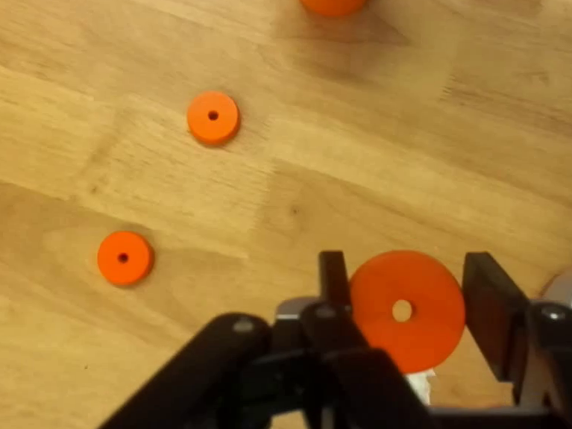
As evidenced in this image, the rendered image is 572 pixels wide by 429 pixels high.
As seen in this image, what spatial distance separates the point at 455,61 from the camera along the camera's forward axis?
0.401 m

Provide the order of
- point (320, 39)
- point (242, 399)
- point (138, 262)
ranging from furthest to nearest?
point (320, 39) → point (138, 262) → point (242, 399)

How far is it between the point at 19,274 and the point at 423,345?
320mm

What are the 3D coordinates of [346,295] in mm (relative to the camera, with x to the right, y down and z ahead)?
(15, 20, 136)

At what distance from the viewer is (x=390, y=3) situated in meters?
0.404

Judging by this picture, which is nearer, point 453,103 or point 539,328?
point 539,328

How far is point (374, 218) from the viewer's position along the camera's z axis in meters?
0.390

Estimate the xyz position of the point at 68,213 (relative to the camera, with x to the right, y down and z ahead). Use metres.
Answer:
(-0.152, 0.000, 0.389)

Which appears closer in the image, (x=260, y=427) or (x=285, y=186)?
(x=260, y=427)

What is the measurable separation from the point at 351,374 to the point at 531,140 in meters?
0.354

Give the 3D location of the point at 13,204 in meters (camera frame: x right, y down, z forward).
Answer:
(-0.190, -0.007, 0.389)

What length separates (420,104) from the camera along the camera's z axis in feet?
1.305

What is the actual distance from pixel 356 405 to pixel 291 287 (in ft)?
0.982

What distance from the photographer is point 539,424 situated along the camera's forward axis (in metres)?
0.091

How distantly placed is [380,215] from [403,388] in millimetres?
304

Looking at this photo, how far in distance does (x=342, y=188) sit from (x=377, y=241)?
0.046 meters

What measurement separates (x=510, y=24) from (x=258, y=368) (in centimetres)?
38.0

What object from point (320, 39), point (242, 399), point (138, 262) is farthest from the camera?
point (320, 39)

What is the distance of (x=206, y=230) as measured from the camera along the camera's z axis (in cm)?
38.9

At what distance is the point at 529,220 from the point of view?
1.283 ft

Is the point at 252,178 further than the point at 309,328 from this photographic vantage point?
Yes

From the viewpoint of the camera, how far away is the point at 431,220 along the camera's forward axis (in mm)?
390

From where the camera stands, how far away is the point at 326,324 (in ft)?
0.395
